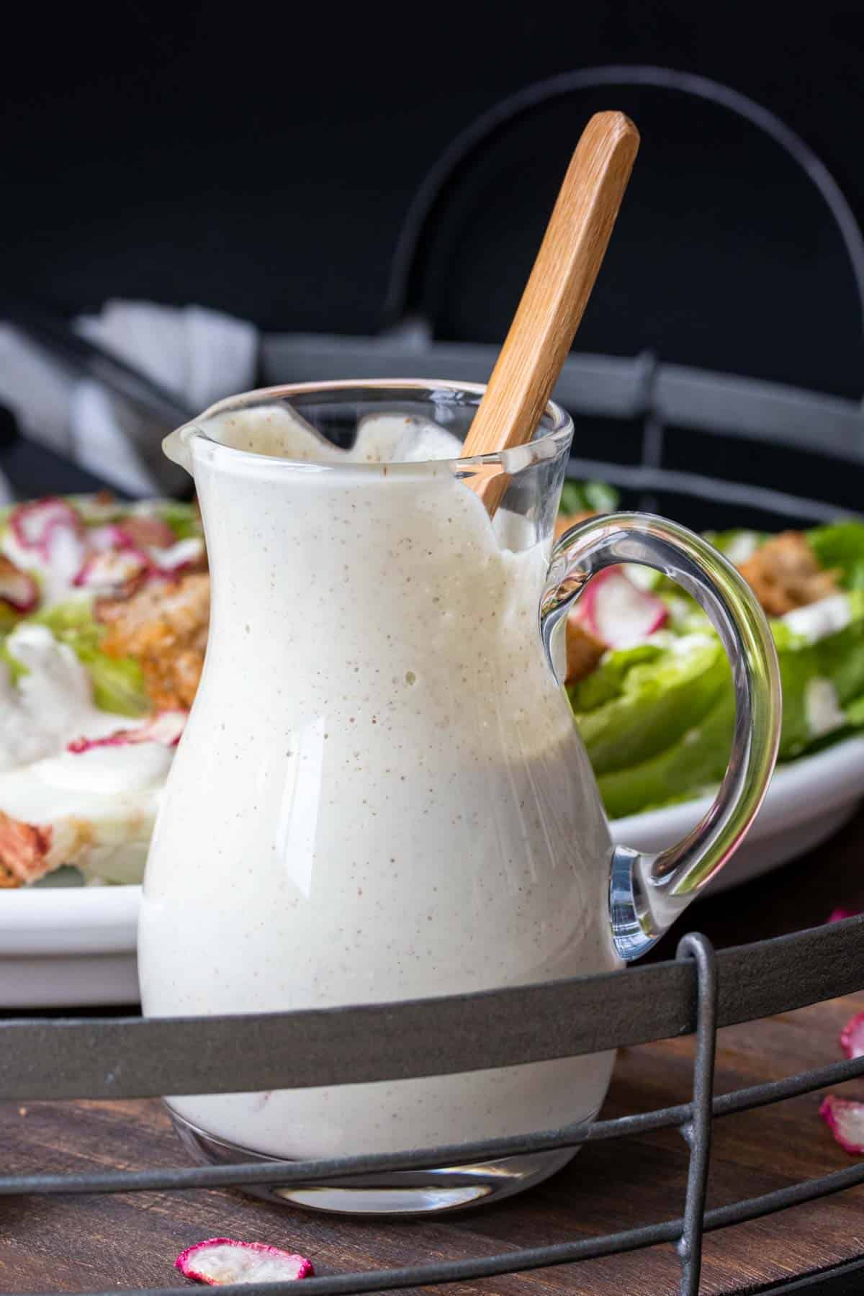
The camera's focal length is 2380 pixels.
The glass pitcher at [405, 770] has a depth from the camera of 35.7 centimeters.
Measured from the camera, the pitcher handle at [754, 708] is 36.0 centimeters away.
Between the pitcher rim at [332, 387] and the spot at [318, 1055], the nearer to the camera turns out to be the spot at [318, 1055].
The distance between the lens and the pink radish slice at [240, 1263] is 35.3 centimeters.
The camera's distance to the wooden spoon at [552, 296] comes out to 36.7 centimeters.
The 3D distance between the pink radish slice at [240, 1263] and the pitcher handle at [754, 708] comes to 11.3 centimeters.
